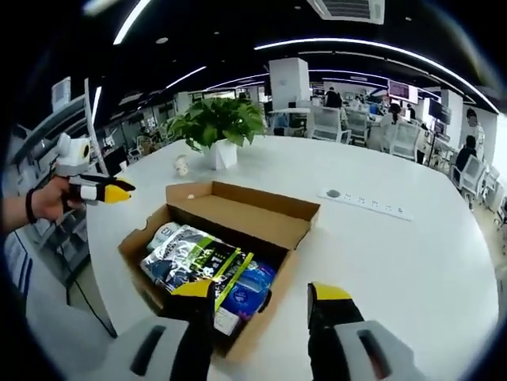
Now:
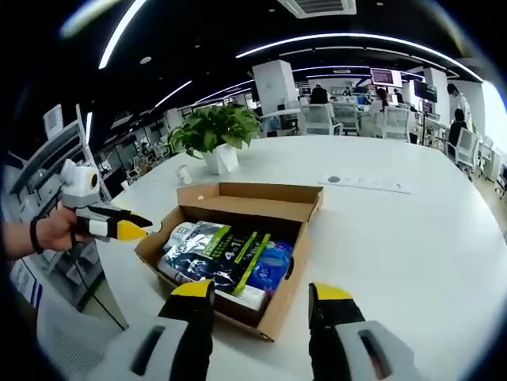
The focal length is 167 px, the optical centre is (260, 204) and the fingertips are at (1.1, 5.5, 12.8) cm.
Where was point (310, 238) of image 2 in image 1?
[297, 260]
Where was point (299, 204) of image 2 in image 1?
[293, 220]
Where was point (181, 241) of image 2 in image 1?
[163, 245]
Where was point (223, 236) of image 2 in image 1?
[205, 247]
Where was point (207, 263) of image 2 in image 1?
[186, 275]
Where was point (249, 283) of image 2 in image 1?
[224, 306]
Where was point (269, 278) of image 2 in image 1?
[246, 302]
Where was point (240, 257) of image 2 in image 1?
[219, 275]
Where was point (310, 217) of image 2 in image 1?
[300, 241]
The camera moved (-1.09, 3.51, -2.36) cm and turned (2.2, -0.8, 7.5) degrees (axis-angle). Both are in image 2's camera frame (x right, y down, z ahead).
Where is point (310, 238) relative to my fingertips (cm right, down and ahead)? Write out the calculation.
Same point in image 1: (297, 260)
Lens distortion: small
With the camera's turn undone = (297, 260) rotated by (-2.2, 0.8, -7.5) degrees = (307, 262)
Shift in y = 262 - 238 = 24 px
Pixels from centre = 262 - 204 = 58 px
Depth = (focal length * move down - pixels from centre * move ahead) / shift = (167 * 3.51 - 58 * (-2.36)) / 24 = (586.17 - (-136.88)) / 24 = 723.05 / 24 = 30.1 cm
Right of the camera ≈ 9.4 cm
Down from the camera ≈ 6.4 cm
From the fingertips = (right, down, depth) - fingertips = (9.4, 6.4, 30.1) - (1.1, 5.5, 12.8) = (8.3, 0.9, 17.3) cm
Between the fingers? no
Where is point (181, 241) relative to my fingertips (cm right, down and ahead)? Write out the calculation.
Same point in image 1: (163, 245)
Lens distortion: too large to triangulate
Depth by eye ≈ 28.0 cm
Right of the camera ≈ -14.7 cm
Down from the camera ≈ 6.9 cm
From the fingertips = (right, down, depth) - fingertips = (-14.7, 6.9, 28.0) - (1.1, 5.5, 12.8) = (-15.8, 1.4, 15.2) cm
Between the fingers? no
